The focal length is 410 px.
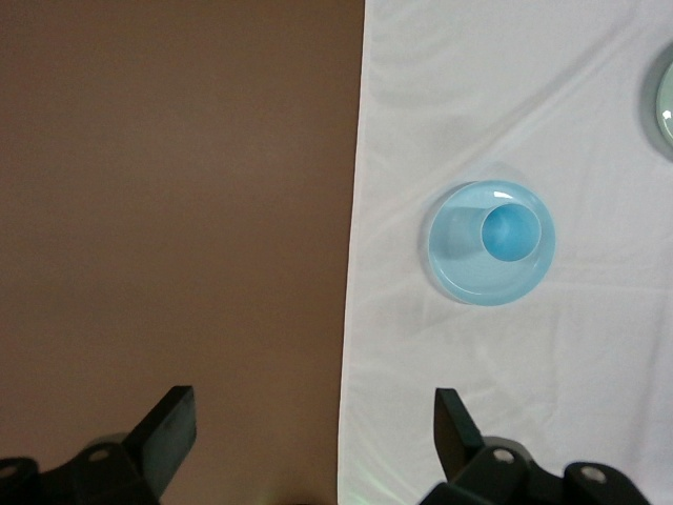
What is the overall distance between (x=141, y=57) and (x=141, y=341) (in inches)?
16.68

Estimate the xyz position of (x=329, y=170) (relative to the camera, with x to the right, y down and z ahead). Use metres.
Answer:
(-0.015, -0.125, 0.593)

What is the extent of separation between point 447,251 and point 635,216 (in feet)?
0.92

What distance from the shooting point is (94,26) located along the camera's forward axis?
569mm

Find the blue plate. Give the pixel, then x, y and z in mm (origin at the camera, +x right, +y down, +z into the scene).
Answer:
[462,268], at (182, 17, 606)

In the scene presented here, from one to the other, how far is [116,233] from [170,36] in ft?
0.97

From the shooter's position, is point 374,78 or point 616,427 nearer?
point 374,78

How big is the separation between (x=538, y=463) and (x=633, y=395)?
0.18 metres

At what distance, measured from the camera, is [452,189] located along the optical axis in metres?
0.59

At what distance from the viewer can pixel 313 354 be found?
638 millimetres

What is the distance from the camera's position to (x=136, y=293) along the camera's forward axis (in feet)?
2.06

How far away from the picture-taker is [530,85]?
1.863ft

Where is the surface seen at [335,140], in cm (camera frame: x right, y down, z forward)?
(-0.6, -16.8, 58.6)

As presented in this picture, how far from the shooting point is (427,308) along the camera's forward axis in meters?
0.62

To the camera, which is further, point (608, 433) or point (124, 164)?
point (608, 433)

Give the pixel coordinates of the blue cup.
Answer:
[512, 233]

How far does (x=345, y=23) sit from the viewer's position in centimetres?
56.0

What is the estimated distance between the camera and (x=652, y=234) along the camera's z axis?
1.959ft
